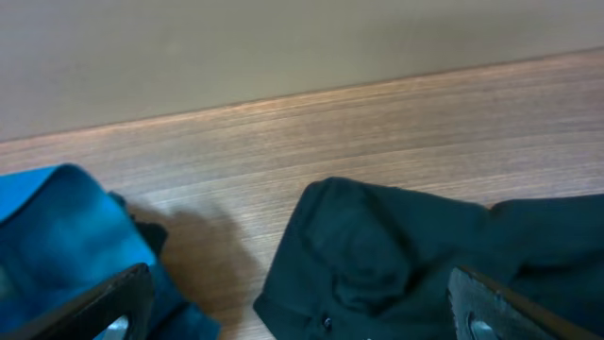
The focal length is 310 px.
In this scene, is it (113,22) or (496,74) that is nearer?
(113,22)

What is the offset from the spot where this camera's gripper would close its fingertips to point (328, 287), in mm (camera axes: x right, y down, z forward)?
(24, 70, 177)

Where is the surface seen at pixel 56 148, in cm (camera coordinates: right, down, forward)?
(-31.7, -2.8, 39.0)

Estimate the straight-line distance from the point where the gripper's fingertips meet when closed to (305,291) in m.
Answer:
0.197

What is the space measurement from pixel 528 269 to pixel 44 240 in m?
0.374

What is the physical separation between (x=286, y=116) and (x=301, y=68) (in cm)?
6.0

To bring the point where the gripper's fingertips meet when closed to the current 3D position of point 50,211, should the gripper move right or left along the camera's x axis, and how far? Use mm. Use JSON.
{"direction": "left", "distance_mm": 163}

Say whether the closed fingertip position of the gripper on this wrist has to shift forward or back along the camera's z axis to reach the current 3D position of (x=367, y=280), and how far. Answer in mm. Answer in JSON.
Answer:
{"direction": "forward", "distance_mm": 171}

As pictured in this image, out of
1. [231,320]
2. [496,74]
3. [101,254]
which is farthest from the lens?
[496,74]

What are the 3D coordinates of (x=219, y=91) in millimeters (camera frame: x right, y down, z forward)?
(-98, -94, 360)

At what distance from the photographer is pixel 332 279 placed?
10.76 inches

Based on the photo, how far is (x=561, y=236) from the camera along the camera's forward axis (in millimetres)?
275

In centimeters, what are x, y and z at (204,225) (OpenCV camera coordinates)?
(-10.6, 5.8, 32.9)

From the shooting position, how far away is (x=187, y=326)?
24.4cm

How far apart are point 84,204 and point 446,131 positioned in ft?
1.132

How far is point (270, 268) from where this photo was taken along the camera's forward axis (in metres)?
0.296

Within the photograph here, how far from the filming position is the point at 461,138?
0.335 m

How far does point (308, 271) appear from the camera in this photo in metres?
0.282

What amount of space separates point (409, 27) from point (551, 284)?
0.268 meters

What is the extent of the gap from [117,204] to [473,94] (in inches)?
14.84

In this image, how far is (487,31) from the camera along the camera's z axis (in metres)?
0.317

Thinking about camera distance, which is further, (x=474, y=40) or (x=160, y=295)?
(x=474, y=40)

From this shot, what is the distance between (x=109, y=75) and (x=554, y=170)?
46.9 centimetres

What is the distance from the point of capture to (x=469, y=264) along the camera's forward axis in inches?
10.76

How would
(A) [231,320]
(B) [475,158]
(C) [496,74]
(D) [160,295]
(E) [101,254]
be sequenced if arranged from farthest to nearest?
(C) [496,74]
(B) [475,158]
(A) [231,320]
(D) [160,295]
(E) [101,254]

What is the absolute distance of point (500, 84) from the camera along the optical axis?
0.356 meters

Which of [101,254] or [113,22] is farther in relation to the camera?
[113,22]
